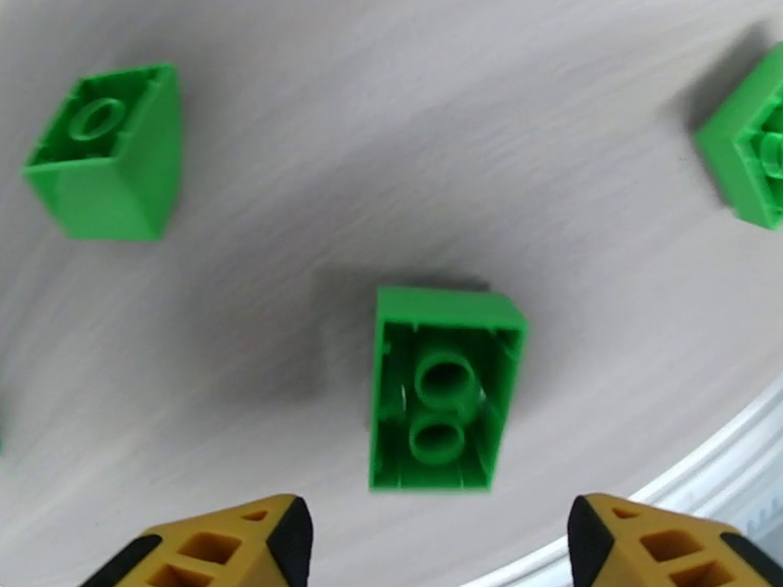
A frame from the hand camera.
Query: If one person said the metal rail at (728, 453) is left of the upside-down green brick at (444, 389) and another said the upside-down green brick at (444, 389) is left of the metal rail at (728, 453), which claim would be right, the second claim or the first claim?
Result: The second claim.
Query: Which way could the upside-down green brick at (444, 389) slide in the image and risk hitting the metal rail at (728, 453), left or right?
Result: Right.
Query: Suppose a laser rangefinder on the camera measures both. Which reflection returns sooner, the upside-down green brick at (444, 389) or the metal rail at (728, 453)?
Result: The upside-down green brick.
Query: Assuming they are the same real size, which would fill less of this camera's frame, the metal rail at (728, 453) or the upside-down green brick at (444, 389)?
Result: The metal rail.
